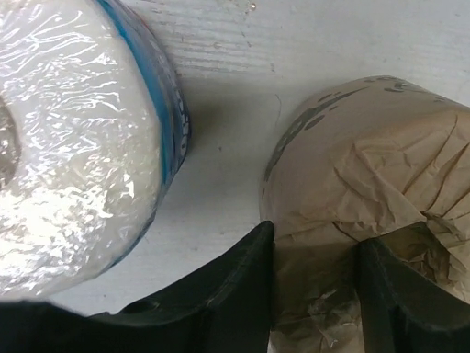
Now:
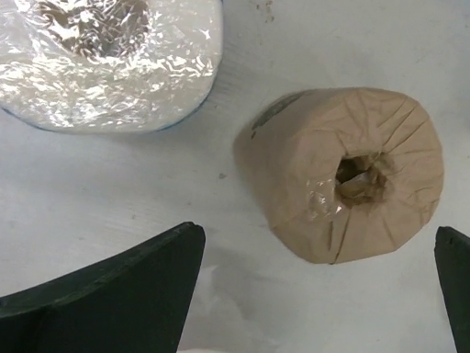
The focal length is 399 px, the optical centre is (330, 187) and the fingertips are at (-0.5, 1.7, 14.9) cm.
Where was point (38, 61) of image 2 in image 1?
out of view
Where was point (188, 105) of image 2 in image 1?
[132, 220]
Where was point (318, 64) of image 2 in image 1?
[335, 44]
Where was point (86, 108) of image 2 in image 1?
out of view
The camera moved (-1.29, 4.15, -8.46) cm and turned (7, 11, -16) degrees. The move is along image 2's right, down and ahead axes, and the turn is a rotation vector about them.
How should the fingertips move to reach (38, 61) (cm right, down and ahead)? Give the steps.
In image 1: out of view, so can't triangulate
Estimated depth ≈ 15.7 cm
Right of the camera ≈ -11.7 cm
Down from the camera ≈ -5.0 cm
From the fingertips = (right, down, depth) - fingertips = (-11.7, -5.0, 15.7) - (-0.5, 1.7, 14.9) = (-11.2, -6.7, 0.8) cm
Between the fingers? no
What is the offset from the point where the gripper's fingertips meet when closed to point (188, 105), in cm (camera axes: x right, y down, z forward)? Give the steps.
In image 1: (132, 220)
Lens distortion: small
Corrected for the turn = (132, 220) rotated by (-7, -11, 16) degrees = (14, 201)
Parallax in x = 14 - 188 = -174 px
Pixels from centre = 14 - 330 = -316 px
Depth = (focal length × move right - pixels from centre × move ahead) / parallax = (399 × (-1.29) - (-316) × (-8.46)) / (-174) = (-514.71 - 2673.36) / (-174) = -3188.07 / (-174) = 18.3 cm
Right of the camera = (x - centre x) × depth / focal length = (188 - 330) × 18.3 / 399 = -6.5 cm
Down from the camera = (y - centre y) × depth / focal length = (105 - 187) × 18.3 / 399 = -3.8 cm
From the fingertips = (right, down, depth) - fingertips = (-6.5, -3.8, 18.3) - (-0.5, 1.7, 14.9) = (-6.0, -5.5, 3.4) cm
Between the fingers? no
